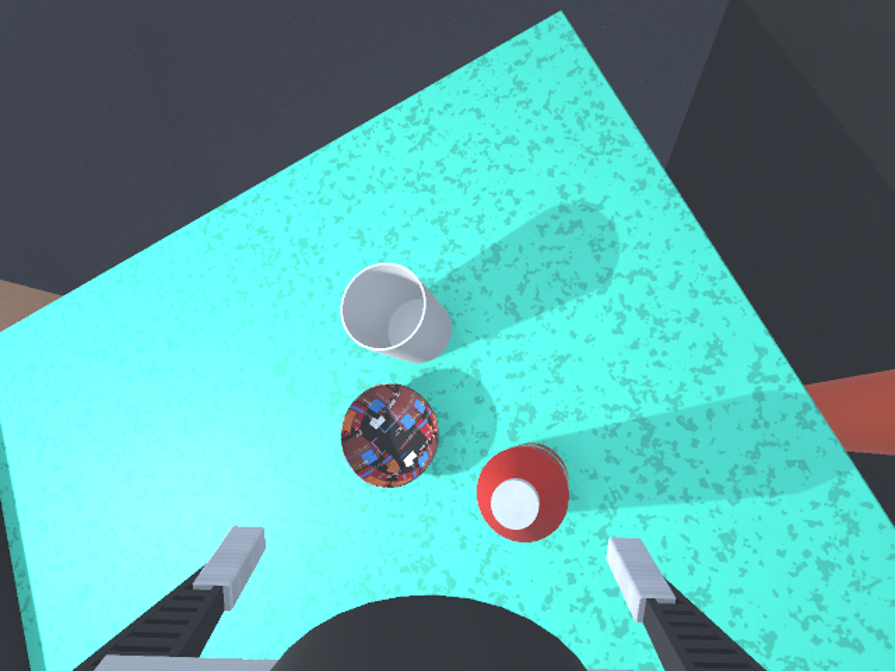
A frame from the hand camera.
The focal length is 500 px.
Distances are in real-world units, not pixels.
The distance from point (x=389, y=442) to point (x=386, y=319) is 5.1 in.
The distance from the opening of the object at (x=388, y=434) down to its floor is 1.4 in.
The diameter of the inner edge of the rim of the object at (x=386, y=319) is 2.9 in.
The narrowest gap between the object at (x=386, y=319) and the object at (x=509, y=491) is 4.6 in.
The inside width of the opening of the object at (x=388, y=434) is 3.8 in.
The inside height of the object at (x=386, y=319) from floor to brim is 4.2 in.
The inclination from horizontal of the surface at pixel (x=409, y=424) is 0 deg.
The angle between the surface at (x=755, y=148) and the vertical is 0 deg.
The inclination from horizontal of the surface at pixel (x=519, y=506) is 0 deg.
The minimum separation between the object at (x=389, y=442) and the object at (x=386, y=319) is 1.0 in.
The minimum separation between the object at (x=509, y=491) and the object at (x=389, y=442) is 2.2 in.
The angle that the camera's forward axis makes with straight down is 17 deg.
